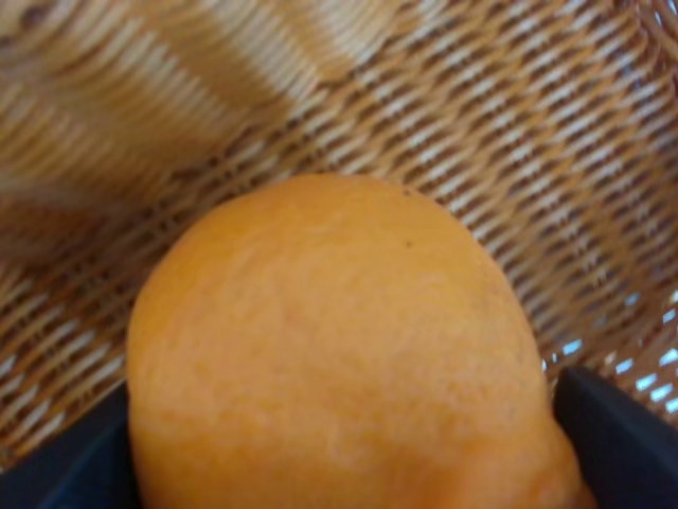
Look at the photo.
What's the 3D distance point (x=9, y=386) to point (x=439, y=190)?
Somewhere around 13.3 cm.
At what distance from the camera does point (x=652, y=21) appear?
Around 18.6 cm.
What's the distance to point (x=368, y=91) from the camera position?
Close to 17.9 cm.
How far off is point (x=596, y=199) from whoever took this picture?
Depth: 19.2 cm.
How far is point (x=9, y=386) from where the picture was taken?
18.1 cm from the camera.
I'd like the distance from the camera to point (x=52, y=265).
Close to 17.7 cm.
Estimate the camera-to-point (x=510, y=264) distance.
About 19.2 cm from the camera.
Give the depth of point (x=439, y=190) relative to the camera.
It's about 18.6 cm away.
